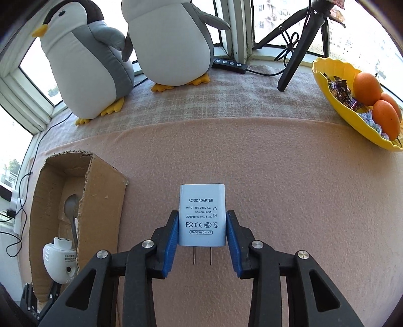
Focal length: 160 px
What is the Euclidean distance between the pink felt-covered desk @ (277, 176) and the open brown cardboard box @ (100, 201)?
0.182 m.

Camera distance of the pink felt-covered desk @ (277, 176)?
0.152 m.

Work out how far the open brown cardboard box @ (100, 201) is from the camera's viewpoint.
0.128 m.

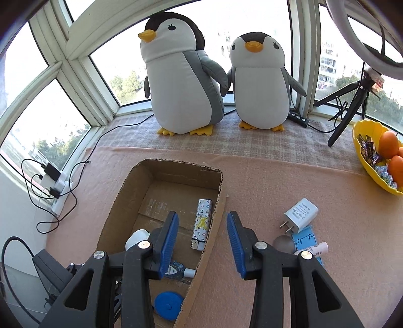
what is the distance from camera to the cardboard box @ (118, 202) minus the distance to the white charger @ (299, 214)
0.053 m.

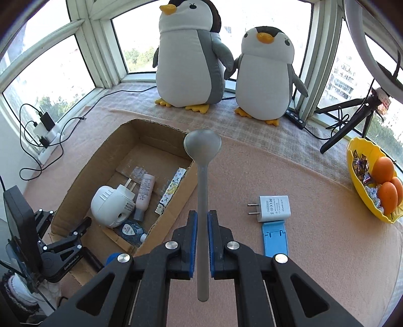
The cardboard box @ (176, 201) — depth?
0.187 m.

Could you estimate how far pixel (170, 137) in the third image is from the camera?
0.247 m.

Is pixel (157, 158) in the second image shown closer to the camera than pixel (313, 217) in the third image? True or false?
False.

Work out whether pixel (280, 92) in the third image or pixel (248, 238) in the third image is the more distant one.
Pixel (280, 92) in the third image.

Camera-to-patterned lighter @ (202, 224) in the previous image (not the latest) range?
0.226 m.

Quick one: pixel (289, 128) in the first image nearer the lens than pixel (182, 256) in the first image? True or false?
False.

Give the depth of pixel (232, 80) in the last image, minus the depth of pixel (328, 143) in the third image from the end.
0.230 m.

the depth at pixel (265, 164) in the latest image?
0.260 m.

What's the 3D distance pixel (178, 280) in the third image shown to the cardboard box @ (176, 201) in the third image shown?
0.112 m.

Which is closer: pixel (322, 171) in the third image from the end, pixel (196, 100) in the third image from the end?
Pixel (322, 171) in the third image from the end.

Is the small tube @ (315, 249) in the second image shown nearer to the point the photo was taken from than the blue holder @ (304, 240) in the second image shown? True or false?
True.

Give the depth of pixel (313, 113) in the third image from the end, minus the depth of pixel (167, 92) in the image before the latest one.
-0.114 m.

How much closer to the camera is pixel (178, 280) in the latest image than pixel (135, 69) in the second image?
0.220 m.

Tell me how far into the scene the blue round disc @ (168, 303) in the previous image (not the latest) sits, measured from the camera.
0.167 m.

